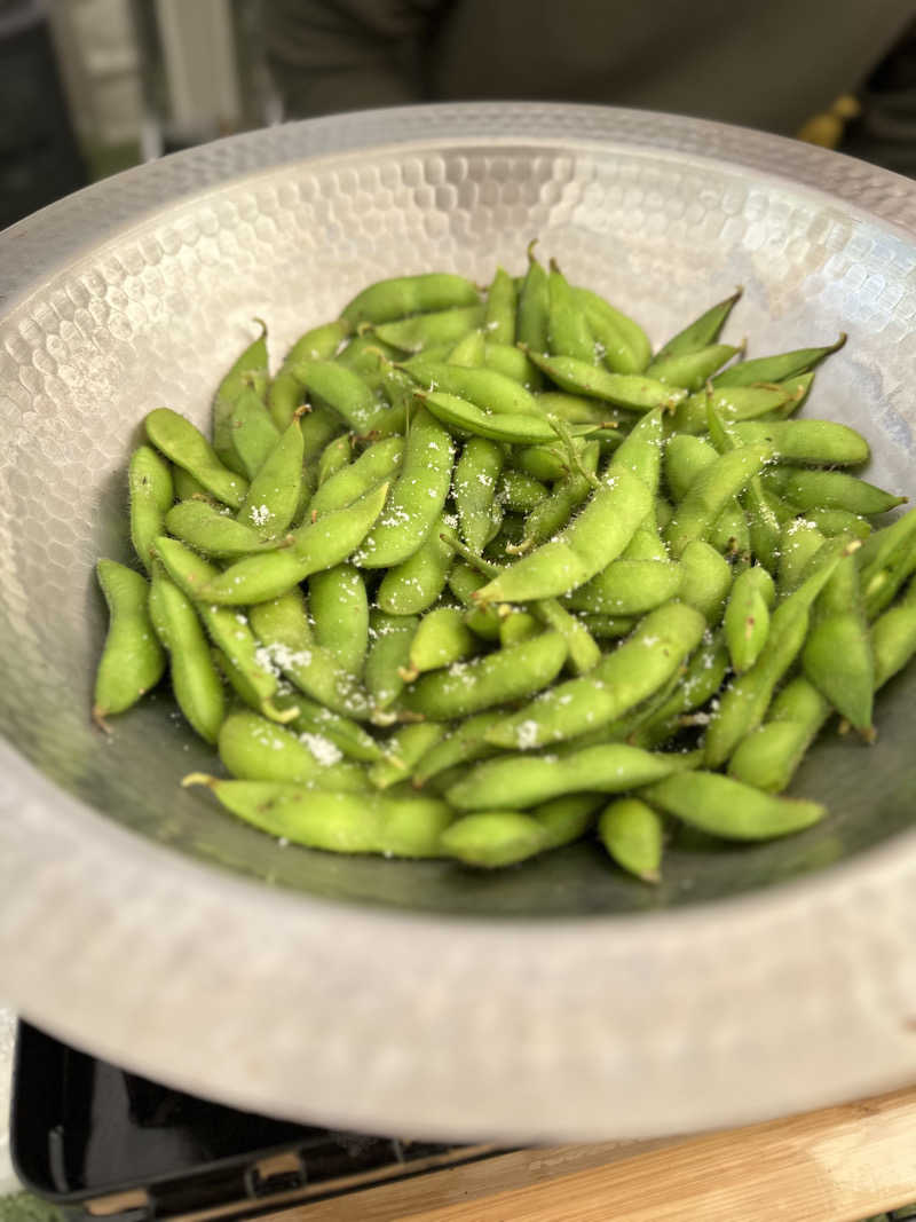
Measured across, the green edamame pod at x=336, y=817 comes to 14 mm.
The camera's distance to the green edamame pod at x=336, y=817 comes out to 345 mm.
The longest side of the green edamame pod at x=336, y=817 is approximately 60 mm.
